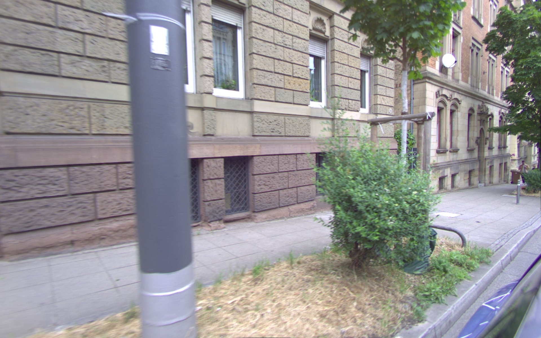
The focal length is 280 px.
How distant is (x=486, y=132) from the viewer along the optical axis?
17985 millimetres

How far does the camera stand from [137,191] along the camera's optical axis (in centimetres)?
431

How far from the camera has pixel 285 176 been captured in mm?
6351

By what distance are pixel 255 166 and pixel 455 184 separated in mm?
13537

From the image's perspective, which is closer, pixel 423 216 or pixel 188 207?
pixel 188 207

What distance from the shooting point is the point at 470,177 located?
51.3ft

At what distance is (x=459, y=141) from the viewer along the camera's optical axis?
14570mm

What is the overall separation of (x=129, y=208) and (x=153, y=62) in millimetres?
3195

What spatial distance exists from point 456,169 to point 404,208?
7816mm

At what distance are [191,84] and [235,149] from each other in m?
3.66

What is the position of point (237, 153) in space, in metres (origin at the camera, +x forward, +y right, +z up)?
(5.48, -0.58, 0.22)

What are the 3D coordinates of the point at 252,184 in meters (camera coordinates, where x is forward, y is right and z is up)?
(5.93, -0.32, -0.39)

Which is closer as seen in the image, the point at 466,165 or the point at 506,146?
the point at 466,165

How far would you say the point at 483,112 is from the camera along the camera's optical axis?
16767mm

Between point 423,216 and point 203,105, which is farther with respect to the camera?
point 423,216

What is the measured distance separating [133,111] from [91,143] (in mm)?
763

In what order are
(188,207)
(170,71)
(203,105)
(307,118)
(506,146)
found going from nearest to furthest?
1. (170,71)
2. (203,105)
3. (188,207)
4. (307,118)
5. (506,146)

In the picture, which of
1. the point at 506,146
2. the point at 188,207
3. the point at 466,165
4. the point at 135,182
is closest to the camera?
the point at 135,182

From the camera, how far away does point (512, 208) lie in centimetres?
952

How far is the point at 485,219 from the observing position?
726cm

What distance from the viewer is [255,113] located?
5.89 metres

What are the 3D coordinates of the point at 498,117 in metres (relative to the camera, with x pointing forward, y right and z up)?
(19.65, 16.29, 3.27)

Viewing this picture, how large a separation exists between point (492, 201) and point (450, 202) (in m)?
2.13
